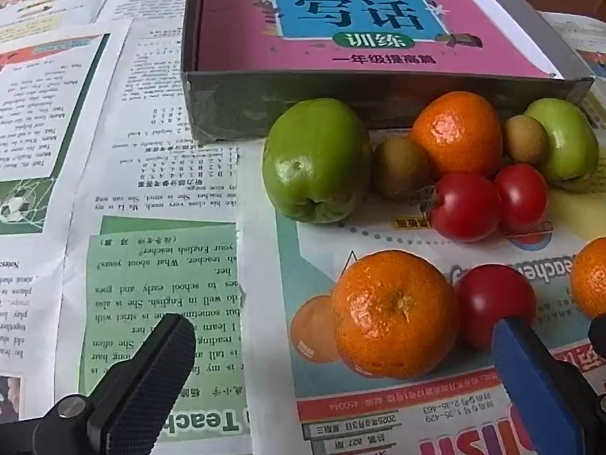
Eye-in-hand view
Is the orange @ x=395, y=308 under 9 centimeters across? (Y/N)
Y
Horizontally in the image, is the smaller red tomato @ x=522, y=190 on the left or the right of the orange @ x=395, y=308?
right
vertically in the picture, does the smaller red tomato @ x=522, y=190 go down or up to reach the orange @ x=395, y=308?
down
